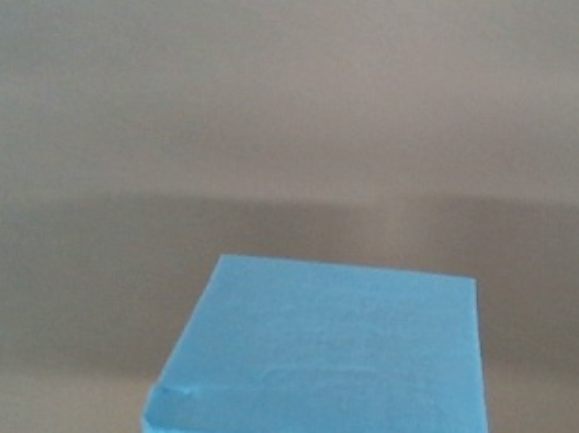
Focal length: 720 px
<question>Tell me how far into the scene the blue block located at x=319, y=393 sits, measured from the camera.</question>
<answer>13.0 cm, roughly.</answer>
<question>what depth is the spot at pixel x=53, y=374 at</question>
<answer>Roughly 27.5 cm.</answer>
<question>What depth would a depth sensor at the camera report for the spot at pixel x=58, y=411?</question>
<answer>Looks like 28.1 cm.</answer>
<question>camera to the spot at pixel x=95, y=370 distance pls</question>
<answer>27.2 cm or so.</answer>
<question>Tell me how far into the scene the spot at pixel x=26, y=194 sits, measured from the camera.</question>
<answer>Estimated at 24.9 cm.</answer>
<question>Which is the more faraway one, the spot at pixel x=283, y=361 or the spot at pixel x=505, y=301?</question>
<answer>The spot at pixel x=505, y=301 is the more distant one.</answer>
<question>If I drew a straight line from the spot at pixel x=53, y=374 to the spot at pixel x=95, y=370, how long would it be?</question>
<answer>They're about 1.7 cm apart.</answer>
